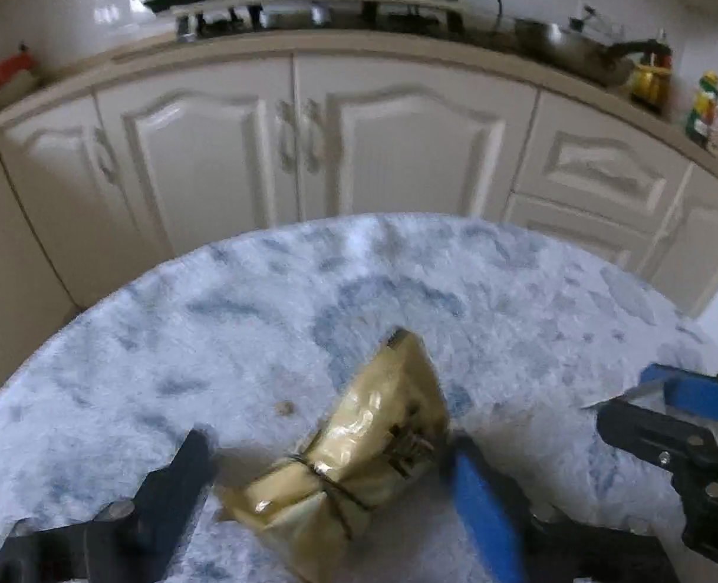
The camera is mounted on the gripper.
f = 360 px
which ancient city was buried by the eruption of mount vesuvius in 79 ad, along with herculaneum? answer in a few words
pompeii
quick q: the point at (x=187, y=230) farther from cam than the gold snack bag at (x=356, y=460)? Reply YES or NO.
YES
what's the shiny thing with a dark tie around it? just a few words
a gold bag
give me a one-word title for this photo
kitchen
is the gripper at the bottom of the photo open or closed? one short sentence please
the gripper is open.
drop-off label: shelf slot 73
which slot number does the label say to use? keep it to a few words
slot 73
